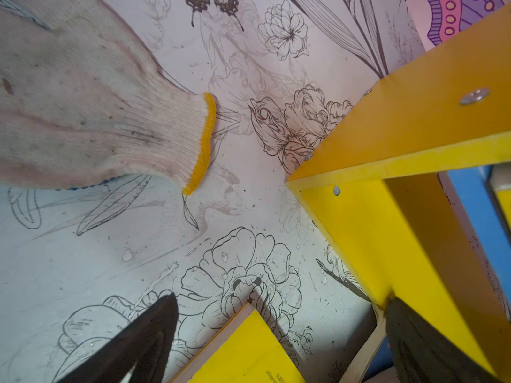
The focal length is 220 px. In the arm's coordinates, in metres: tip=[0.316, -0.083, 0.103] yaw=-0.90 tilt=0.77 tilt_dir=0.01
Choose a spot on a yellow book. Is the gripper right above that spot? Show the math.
Yellow book: at (244, 354)
Going straight down, the gripper lands at: (223, 265)
Gap right in the image ~ 0.012 m
Gap up in the image ~ -0.058 m
Image right, in the arm's axes = (cos(yaw), sin(yaw)) = (cos(-0.90), sin(-0.90)) = (0.622, -0.783)
Image up, in the arm's axes = (-sin(yaw), cos(yaw)) = (0.783, 0.622)
Move = gap right * image right + gap up * image up = 0.012 * (0.622, -0.783) + (-0.058) * (0.783, 0.622) = (-0.038, -0.045) m
New position = tip + move = (0.316, -0.083) + (-0.038, -0.045) = (0.278, -0.128) m
Distance to move = sqrt((-0.038)**2 + (-0.045)**2) = 0.059 m
Lined up (within 0.02 m)? 0.059 >= 0.02, so no
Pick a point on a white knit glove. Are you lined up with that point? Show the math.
White knit glove: at (88, 118)
Going straight down, the gripper lands at: (223, 265)
Gap right in the image ~ -0.089 m
Gap up in the image ~ 0.095 m
Image right, in the arm's axes = (cos(yaw), sin(yaw)) = (cos(-0.90), sin(-0.90)) = (0.622, -0.783)
Image up, in the arm's axes = (-sin(yaw), cos(yaw)) = (0.783, 0.622)
Move = gap right * image right + gap up * image up = -0.089 * (0.622, -0.783) + 0.095 * (0.783, 0.622) = (0.019, 0.129) m
New position = tip + move = (0.316, -0.083) + (0.019, 0.129) = (0.335, 0.046) m
Distance to move = sqrt(0.019**2 + 0.129**2) = 0.130 m
Lined up (within 0.02 m)? 0.130 >= 0.02, so no
